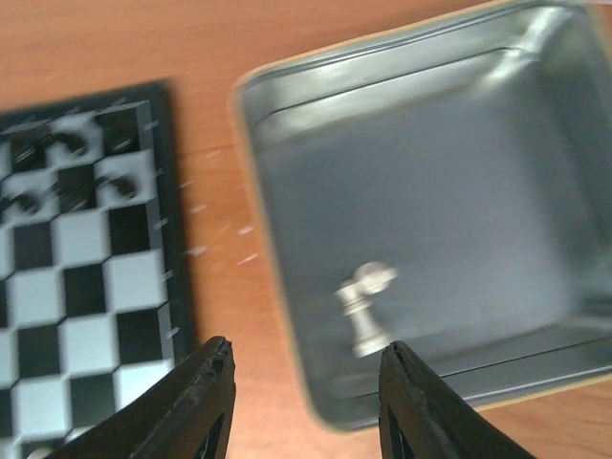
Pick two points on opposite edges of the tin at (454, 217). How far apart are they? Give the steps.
Real span ≈ 18.6 cm
Edge pixels: (411, 24), (497, 403)
Span in the image = √((497 − 411)² + (403 − 24)²) = 389 px
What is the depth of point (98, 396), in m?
0.214
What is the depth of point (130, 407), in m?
0.059
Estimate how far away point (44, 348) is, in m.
0.221
